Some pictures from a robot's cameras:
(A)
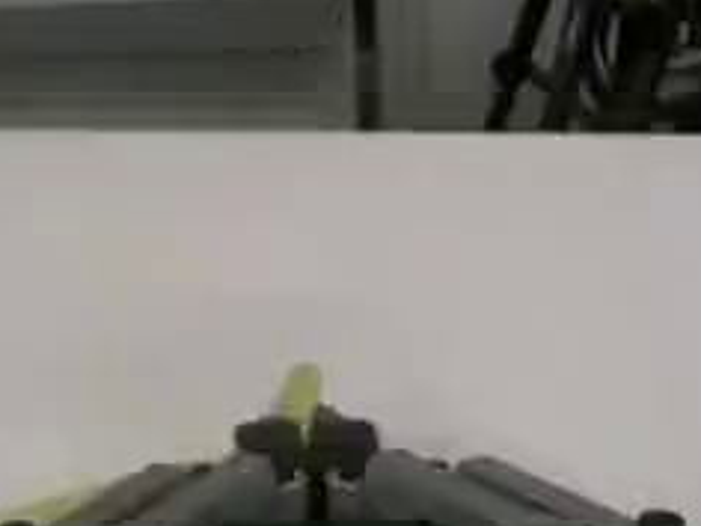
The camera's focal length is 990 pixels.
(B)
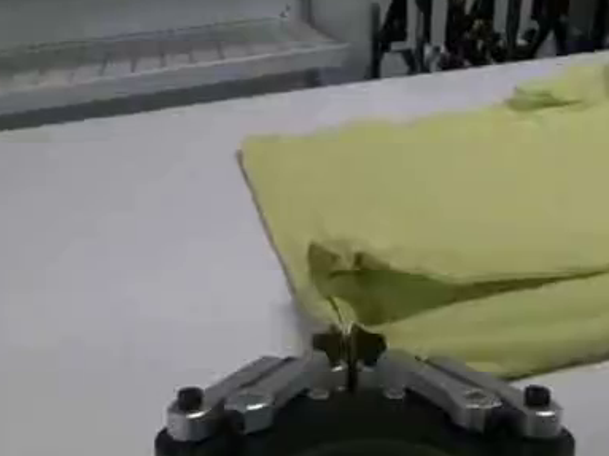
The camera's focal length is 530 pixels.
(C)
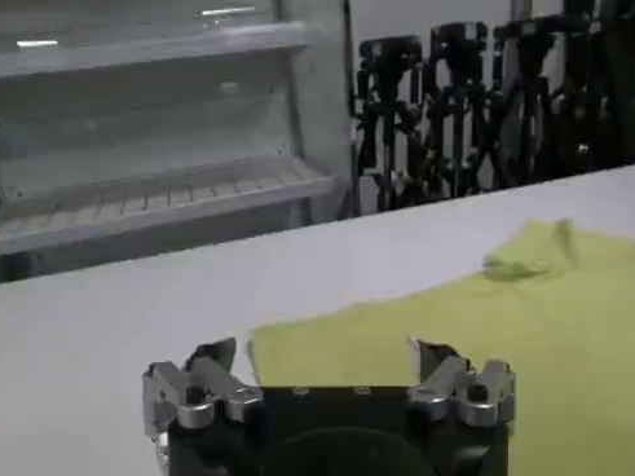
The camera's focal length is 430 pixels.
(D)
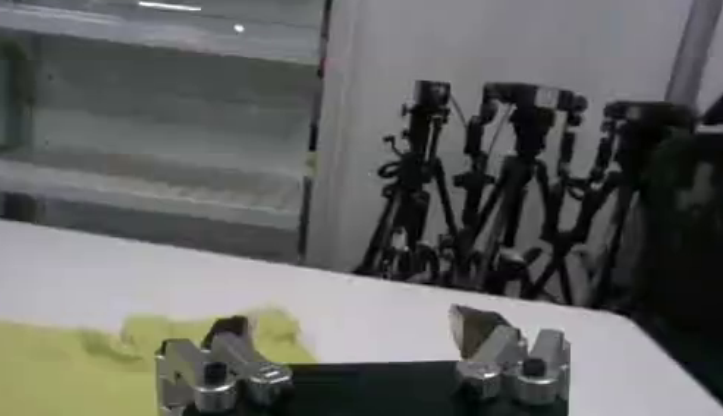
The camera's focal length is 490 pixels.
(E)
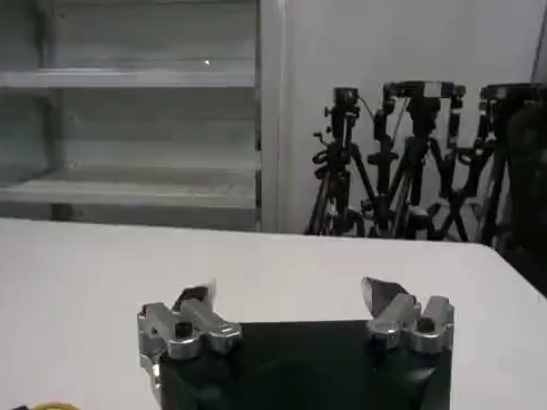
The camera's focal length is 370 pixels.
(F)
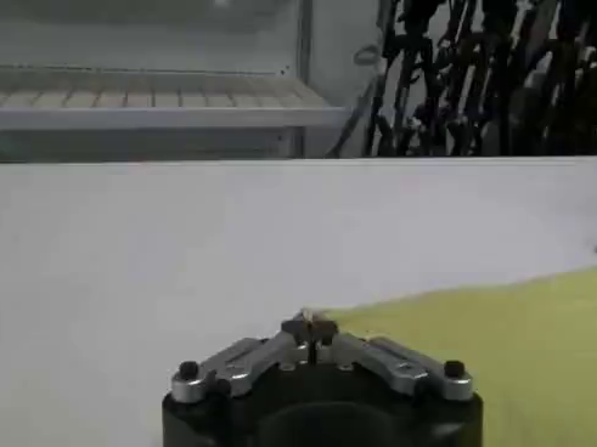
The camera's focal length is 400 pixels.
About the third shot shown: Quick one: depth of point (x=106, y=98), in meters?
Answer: 1.205 m.
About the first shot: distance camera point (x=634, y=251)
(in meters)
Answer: 0.282 m.
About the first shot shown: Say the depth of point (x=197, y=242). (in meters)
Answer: 0.298 m.
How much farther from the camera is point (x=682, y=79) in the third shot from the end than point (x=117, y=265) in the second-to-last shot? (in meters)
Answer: 0.998 m.
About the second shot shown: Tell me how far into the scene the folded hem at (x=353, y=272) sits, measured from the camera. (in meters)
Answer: 0.282 m.
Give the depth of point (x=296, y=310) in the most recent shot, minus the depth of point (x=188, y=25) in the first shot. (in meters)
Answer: -0.942 m.
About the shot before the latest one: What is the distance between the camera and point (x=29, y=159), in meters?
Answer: 1.440 m.
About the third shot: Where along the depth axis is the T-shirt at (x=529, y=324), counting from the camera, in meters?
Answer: 0.379 m.
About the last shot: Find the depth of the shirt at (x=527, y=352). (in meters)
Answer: 0.233 m.
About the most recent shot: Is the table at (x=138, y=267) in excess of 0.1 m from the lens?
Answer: Yes.
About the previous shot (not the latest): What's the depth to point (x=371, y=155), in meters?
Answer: 1.171 m.
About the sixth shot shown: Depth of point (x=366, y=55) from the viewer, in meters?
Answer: 1.227 m.
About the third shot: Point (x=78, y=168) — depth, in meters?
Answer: 1.231 m.
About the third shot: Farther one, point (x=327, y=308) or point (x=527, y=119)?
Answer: Point (x=527, y=119).
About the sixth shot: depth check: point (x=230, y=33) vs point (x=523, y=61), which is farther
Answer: Point (x=523, y=61).
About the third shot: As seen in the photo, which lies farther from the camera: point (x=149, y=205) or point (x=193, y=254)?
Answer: Point (x=149, y=205).
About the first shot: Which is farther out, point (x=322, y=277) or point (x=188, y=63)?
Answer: Point (x=188, y=63).
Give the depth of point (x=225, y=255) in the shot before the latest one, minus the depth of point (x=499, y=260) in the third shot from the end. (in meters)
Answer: -0.677 m.
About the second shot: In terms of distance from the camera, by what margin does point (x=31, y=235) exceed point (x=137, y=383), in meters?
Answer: 0.117 m.
